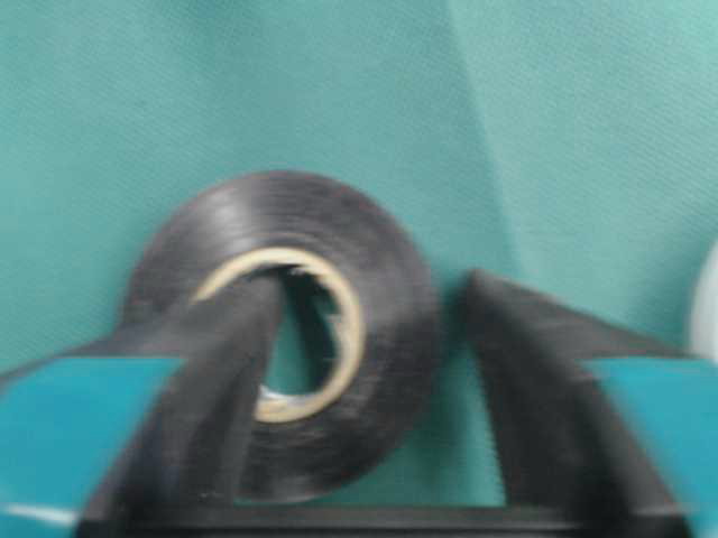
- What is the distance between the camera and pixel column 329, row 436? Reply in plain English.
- The camera sees pixel column 329, row 436 at a depth of 14.1 centimeters.
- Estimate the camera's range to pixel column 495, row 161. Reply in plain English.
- Pixel column 495, row 161 has a depth from the camera of 15.7 centimeters.
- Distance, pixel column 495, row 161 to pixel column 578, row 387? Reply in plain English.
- The direct distance between pixel column 495, row 161 and pixel column 578, row 387 works out to 8.3 centimeters.
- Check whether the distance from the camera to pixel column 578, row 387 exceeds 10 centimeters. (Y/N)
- N
